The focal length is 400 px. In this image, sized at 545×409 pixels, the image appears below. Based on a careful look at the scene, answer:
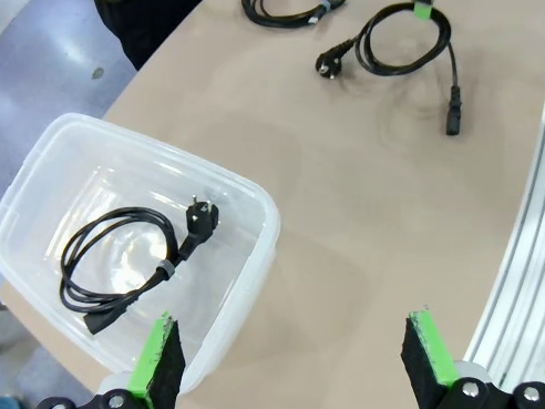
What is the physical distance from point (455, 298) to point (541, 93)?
336 millimetres

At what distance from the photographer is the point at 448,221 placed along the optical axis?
17.05 inches

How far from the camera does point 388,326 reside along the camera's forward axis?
401mm

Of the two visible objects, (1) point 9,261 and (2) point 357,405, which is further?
(1) point 9,261

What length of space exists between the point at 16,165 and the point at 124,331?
188.9 centimetres

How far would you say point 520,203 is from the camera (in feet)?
1.390

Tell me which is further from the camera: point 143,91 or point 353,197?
point 143,91

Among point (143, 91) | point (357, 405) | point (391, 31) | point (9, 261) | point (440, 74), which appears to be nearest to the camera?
point (357, 405)

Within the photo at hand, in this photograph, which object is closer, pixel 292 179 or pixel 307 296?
pixel 307 296

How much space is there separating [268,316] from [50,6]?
10.107ft

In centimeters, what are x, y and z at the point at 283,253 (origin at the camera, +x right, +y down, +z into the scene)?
(1.2, 5.5, 45.5)

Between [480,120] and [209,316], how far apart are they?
42.2 centimetres

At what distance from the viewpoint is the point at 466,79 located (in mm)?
506

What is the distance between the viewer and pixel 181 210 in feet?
1.622

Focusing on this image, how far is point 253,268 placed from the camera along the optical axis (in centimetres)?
33.7

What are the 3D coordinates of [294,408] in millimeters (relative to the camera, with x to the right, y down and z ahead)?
(21, 213, 384)

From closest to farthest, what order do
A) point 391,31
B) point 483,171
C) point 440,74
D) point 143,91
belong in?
point 483,171 < point 440,74 < point 391,31 < point 143,91

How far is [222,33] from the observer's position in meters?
0.620

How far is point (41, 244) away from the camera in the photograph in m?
0.482

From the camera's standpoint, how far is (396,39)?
1.817 feet

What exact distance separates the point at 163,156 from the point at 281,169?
0.510 feet

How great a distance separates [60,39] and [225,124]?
2.336 metres

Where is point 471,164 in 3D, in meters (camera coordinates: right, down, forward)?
(0.245, -0.051, 0.455)
